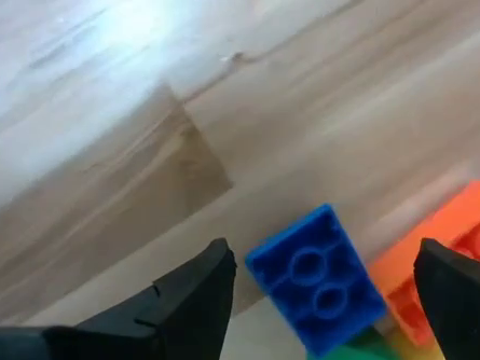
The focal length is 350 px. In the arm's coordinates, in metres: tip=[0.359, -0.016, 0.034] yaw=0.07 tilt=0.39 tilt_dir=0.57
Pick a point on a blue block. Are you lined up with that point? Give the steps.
Blue block: at (305, 267)
Spot straight below the gripper: (320, 255)
Error right in the picture ≈ -0.004 m
Error up in the picture ≈ -0.005 m
Picture right, in the arm's axes = (cos(yaw), sin(yaw)) = (cos(0.07), sin(0.07)) = (0.998, 0.070)
Picture up, in the arm's axes = (-sin(yaw), cos(yaw)) = (-0.070, 0.998)
Move = error right × picture right + error up × picture up = -0.004 × (0.998, 0.070) + (-0.005) × (-0.070, 0.998) = (-0.004, -0.005) m
New position = tip + move = (0.359, -0.016) + (-0.004, -0.005) = (0.355, -0.021) m
Distance to move = √((-0.004)² + (-0.005)²) = 0.006 m
Lined up (within 0.02 m)? 0.006 < 0.02, so yes
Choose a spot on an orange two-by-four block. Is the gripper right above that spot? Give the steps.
Orange two-by-four block: at (478, 225)
Spot straight below the gripper: (320, 255)
Error right in the picture ≈ 0.065 m
Error up in the picture ≈ 0.004 m
Picture right, in the arm's axes = (cos(yaw), sin(yaw)) = (cos(0.07), sin(0.07)) = (0.998, 0.070)
Picture up, in the arm's axes = (-sin(yaw), cos(yaw)) = (-0.070, 0.998)
Move = error right × picture right + error up × picture up = 0.065 × (0.998, 0.070) + 0.004 × (-0.070, 0.998) = (0.065, 0.009) m
New position = tip + move = (0.359, -0.016) + (0.065, 0.009) = (0.424, -0.007) m
Distance to move = √(0.065² + 0.009²) = 0.066 m
Lined up (within 0.02 m)? 0.066 ≥ 0.02, so no
